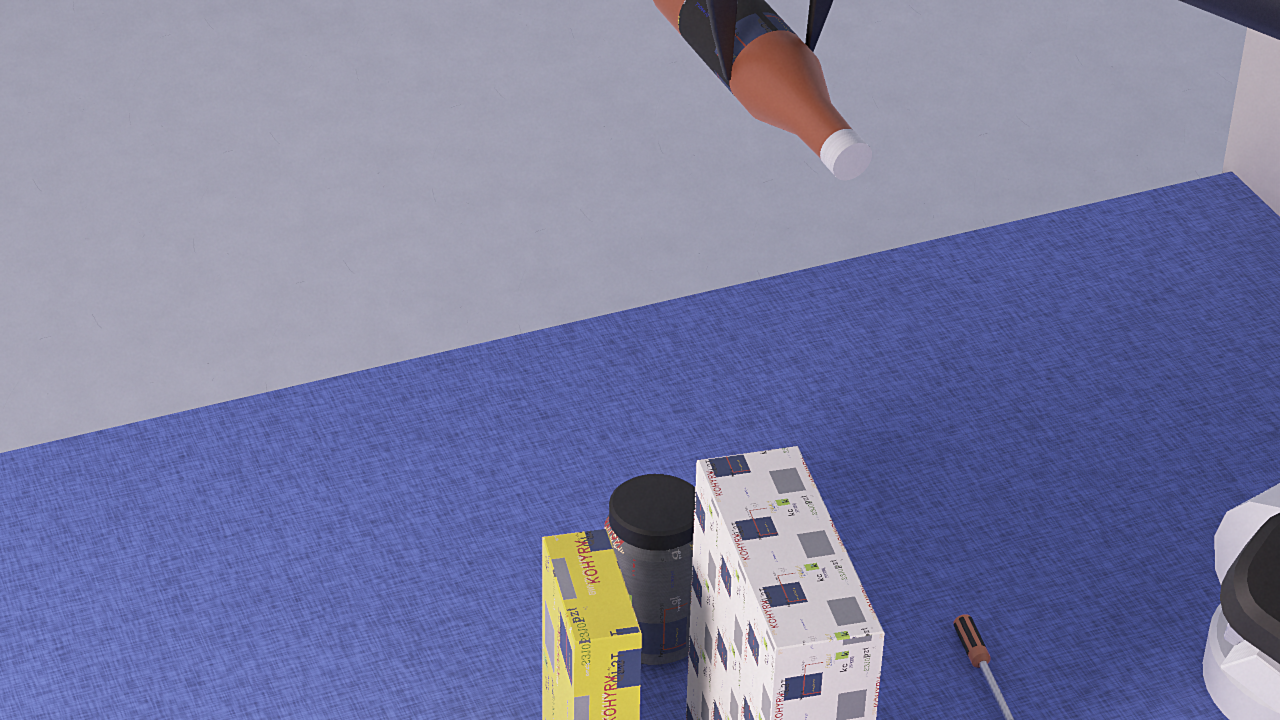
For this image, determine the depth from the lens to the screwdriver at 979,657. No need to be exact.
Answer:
The screwdriver at 979,657 sits about 6 feet away.
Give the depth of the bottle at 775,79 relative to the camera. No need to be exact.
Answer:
Roughly 6 feet from the viewpoint.
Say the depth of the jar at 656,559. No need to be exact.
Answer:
5 feet, roughly.
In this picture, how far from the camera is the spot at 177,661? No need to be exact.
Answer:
Around 6 feet.
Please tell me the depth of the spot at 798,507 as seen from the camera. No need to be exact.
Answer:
Maybe 5 feet.
